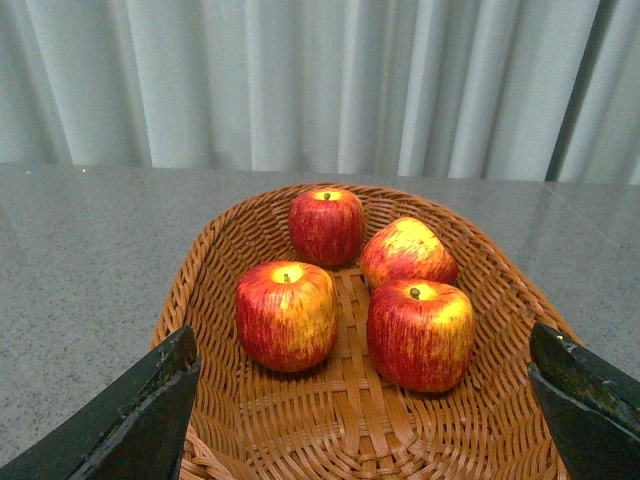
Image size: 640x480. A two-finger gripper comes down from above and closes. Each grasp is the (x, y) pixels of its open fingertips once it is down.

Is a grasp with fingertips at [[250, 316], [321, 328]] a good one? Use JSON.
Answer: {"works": false, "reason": "too_narrow"}

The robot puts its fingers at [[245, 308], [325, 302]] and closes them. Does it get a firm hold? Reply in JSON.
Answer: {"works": false, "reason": "too_narrow"}

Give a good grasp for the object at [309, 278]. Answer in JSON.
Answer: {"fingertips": [[219, 319], [352, 314]]}

